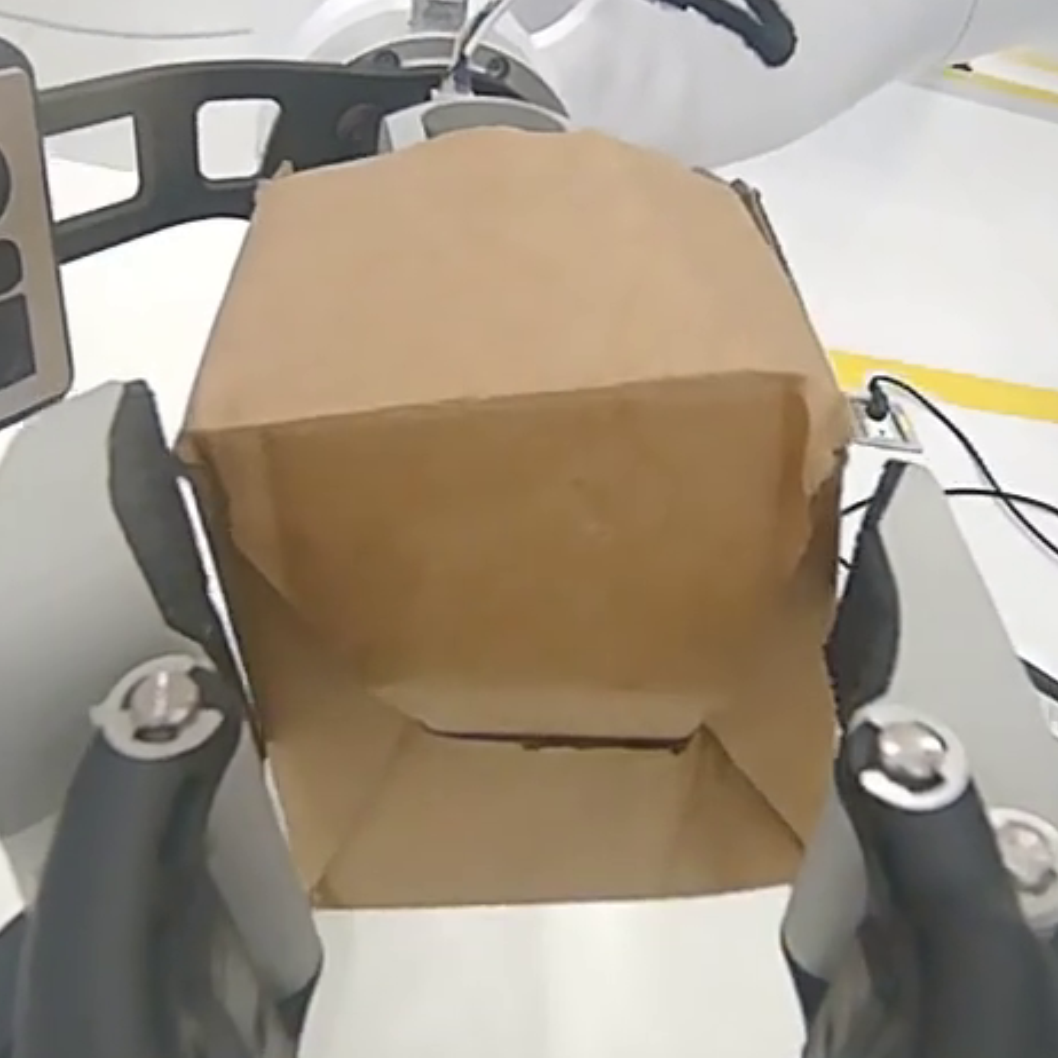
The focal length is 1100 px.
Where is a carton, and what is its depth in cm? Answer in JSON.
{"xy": [518, 447], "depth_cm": 10.7}
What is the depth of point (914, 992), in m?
0.074
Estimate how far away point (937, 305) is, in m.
2.066
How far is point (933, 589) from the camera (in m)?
0.106
